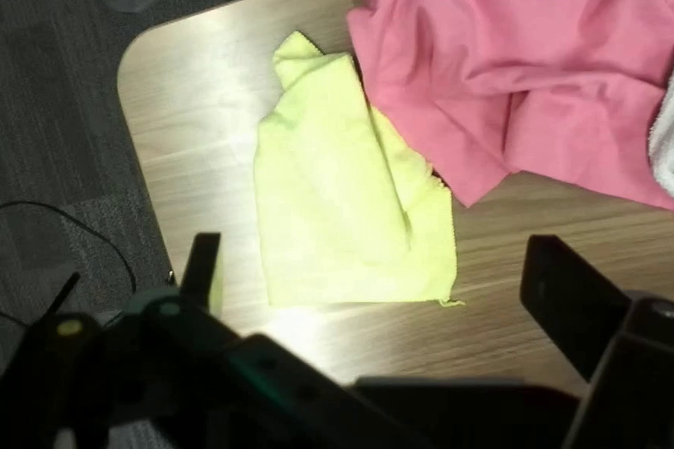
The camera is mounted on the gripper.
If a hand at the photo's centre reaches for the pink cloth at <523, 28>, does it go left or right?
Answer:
Right
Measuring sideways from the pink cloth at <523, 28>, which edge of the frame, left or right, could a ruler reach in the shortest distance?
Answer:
Right
